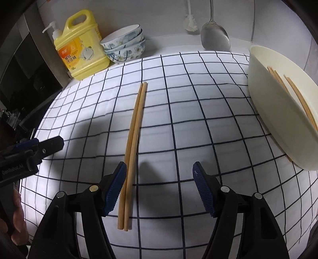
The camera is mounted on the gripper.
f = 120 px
Prompt: Quick one: depth of the checked cloth seen at [178, 119]?
(A) 26cm
(B) 17cm
Response: (B)

Prompt: Distance, the yellow soap bottle seen at [79, 47] to the surface at [144, 126]?
(A) 30cm
(B) 18cm
Response: (A)

Prompt: Could you check which is nearer to the camera, the yellow soap bottle seen at [79, 47] or the surface at [138, 138]?
(A) the surface at [138, 138]
(B) the yellow soap bottle seen at [79, 47]
Response: (A)

Prompt: Looking at this photo, what's the depth of the surface at [137, 42]?
(A) 23cm
(B) 13cm
Response: (A)

Prompt: Tell me which of the surface at [131, 157] and the surface at [144, 126] sits nearer to the lens.
(A) the surface at [131, 157]
(B) the surface at [144, 126]
Response: (A)

